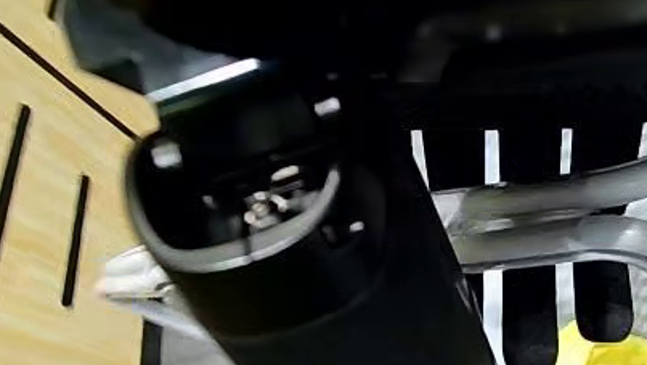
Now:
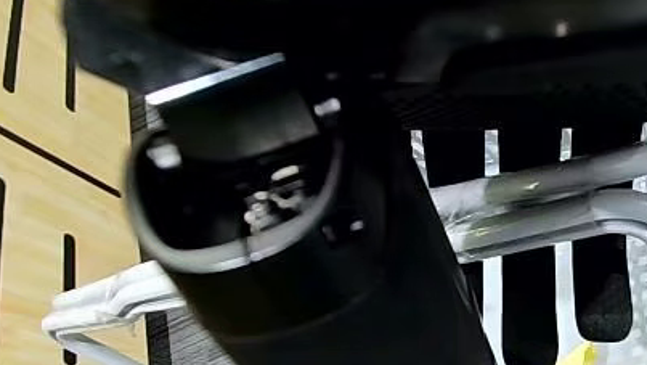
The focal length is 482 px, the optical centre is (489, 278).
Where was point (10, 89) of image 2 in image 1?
[51, 17]
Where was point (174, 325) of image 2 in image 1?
hidden
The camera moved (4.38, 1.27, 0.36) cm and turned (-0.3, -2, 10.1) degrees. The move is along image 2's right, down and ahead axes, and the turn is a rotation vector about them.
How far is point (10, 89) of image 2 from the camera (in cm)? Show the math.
In image 1: (51, 17)
Lens distortion: small
With the camera's turn undone = (51, 17) rotated by (0.3, 2, -10.1) degrees = (42, 99)
Disparity in x = 42 - 10 = 32 px
Pixels from centre = 42 - 489 = -447 px
Depth = (focal length · move right - pixels from centre · move ahead) / disparity = (482 · 4.38 - (-447) · 0.36) / 32 = (2111.16 - (-160.92)) / 32 = 2272.08 / 32 = 71.0 cm
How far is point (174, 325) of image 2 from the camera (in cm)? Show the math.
In image 1: hidden, so can't triangulate
Estimated depth ≈ 79.2 cm
